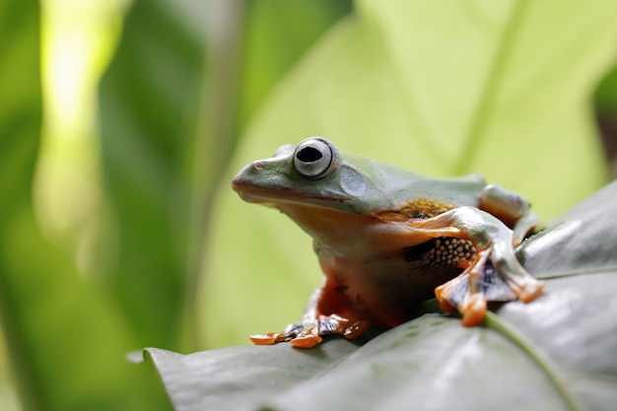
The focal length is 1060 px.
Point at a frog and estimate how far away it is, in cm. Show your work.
Position in the image: (391, 239)
Edges: (235, 189), (542, 284)
Size in pixels = √((542 - 235)² + (284 - 189)²) = 321 px
Real size ≈ 5.9 cm
Distance = focal length · real size / size in pixels = 1060 · 5.9 / 321 = 19.5 cm
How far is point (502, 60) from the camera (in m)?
0.246
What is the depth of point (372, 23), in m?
0.259
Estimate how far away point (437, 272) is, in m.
0.194
